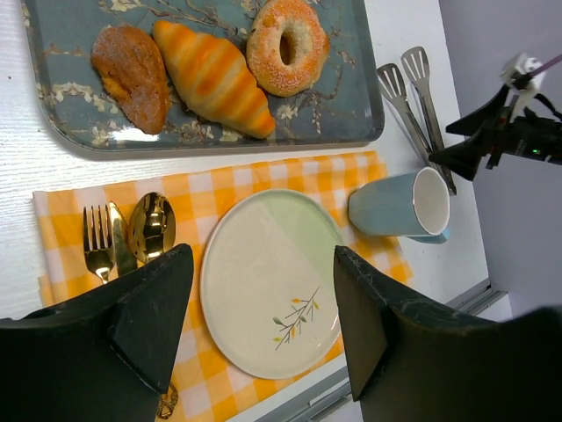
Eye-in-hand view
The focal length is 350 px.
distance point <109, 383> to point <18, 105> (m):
0.291
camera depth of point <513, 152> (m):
0.503
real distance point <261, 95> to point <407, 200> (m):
0.203
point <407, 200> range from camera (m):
0.398
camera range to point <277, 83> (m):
0.363
